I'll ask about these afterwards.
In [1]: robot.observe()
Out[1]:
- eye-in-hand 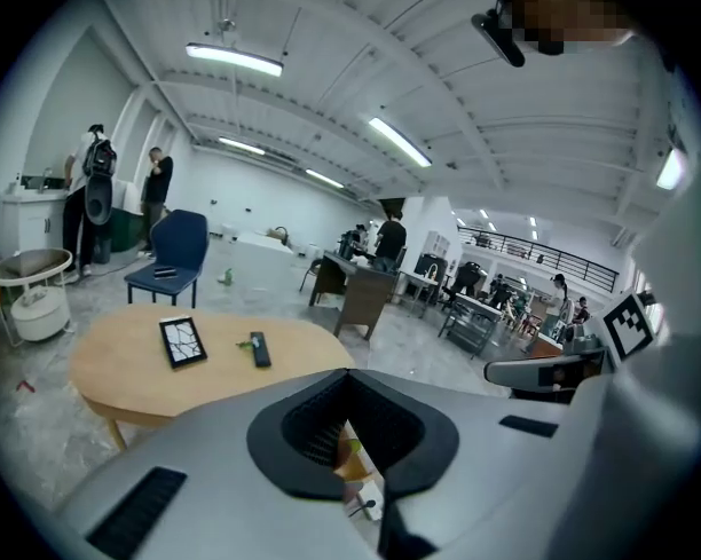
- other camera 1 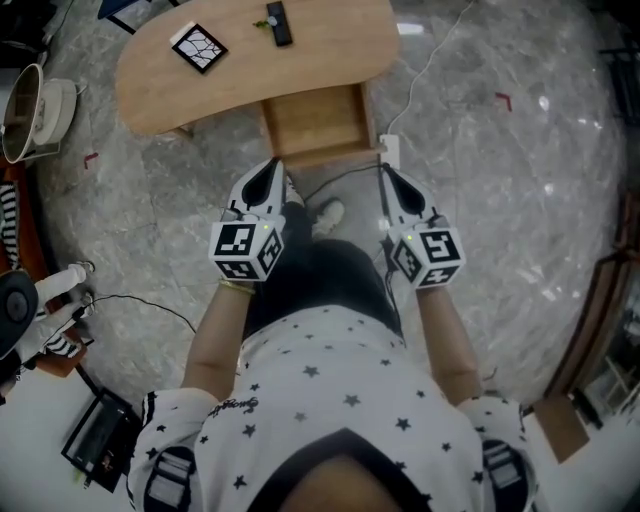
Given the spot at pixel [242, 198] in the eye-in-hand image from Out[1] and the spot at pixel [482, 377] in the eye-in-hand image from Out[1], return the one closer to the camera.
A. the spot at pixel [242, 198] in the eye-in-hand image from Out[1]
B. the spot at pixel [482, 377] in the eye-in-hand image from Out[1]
B. the spot at pixel [482, 377] in the eye-in-hand image from Out[1]
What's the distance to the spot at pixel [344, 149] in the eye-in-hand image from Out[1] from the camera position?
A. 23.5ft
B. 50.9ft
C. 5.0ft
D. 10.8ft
D. 10.8ft
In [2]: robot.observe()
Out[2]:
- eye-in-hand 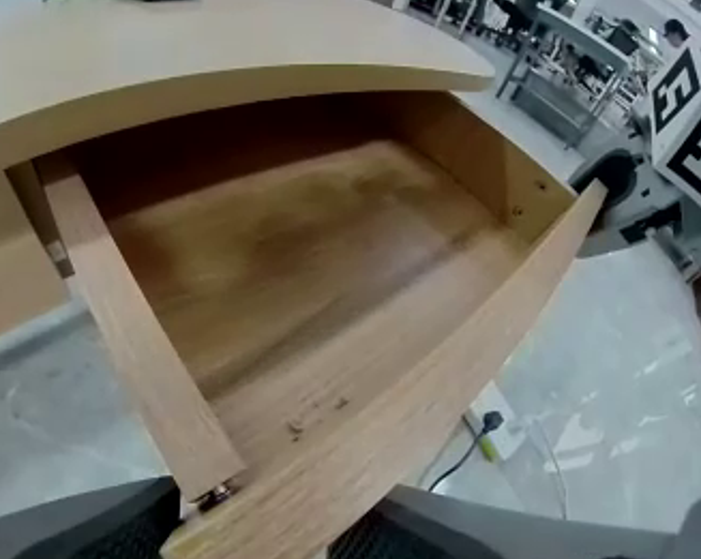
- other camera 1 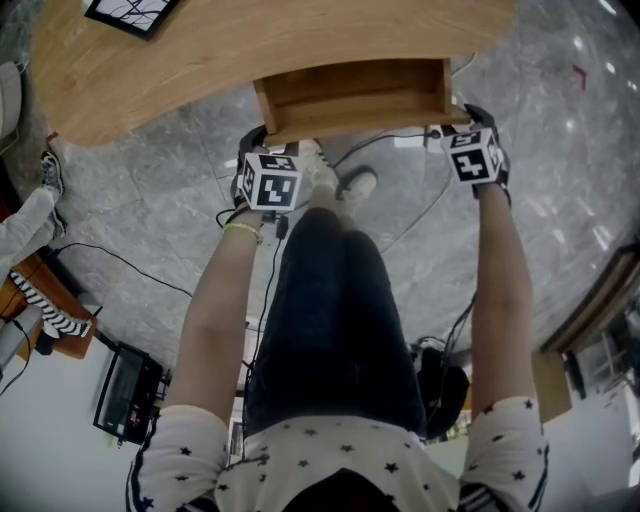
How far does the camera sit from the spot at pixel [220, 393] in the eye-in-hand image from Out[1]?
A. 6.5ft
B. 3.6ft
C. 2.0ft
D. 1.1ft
D. 1.1ft
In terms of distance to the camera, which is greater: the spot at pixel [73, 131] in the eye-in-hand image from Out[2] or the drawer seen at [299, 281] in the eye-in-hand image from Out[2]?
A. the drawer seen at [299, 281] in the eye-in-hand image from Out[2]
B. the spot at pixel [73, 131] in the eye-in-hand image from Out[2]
A. the drawer seen at [299, 281] in the eye-in-hand image from Out[2]
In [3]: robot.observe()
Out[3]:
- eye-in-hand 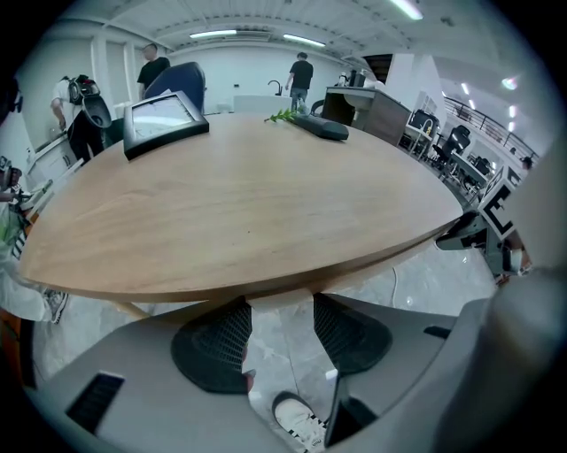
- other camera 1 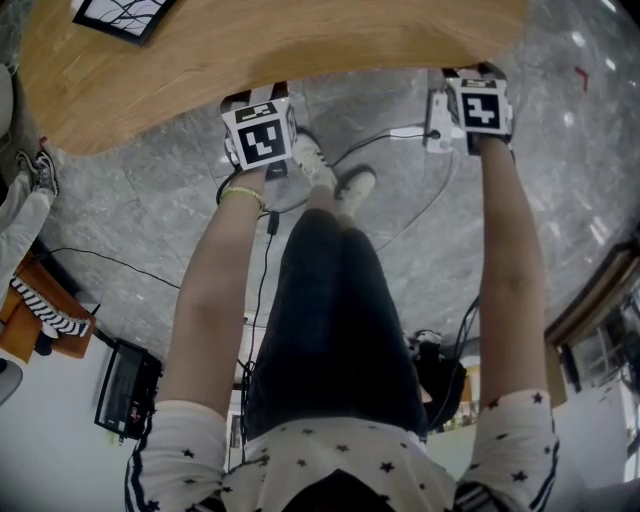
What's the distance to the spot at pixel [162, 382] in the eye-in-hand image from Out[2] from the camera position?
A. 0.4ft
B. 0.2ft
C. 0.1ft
B. 0.2ft
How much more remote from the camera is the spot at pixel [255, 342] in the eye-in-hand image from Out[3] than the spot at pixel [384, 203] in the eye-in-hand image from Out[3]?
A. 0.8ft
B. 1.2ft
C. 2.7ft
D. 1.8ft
A. 0.8ft
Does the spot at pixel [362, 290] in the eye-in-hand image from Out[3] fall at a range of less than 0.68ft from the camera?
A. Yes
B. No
B. No
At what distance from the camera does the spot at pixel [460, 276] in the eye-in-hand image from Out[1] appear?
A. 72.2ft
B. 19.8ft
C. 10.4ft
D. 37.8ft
C. 10.4ft
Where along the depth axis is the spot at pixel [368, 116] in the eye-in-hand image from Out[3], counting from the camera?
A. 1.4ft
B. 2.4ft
B. 2.4ft
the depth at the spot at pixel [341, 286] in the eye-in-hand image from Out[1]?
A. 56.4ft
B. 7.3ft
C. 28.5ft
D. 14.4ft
B. 7.3ft
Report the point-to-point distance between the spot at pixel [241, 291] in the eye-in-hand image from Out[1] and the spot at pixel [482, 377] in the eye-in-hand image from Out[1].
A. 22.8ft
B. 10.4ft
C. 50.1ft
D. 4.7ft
B. 10.4ft
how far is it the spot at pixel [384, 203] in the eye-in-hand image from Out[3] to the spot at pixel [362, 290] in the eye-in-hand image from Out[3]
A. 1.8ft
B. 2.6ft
A. 1.8ft
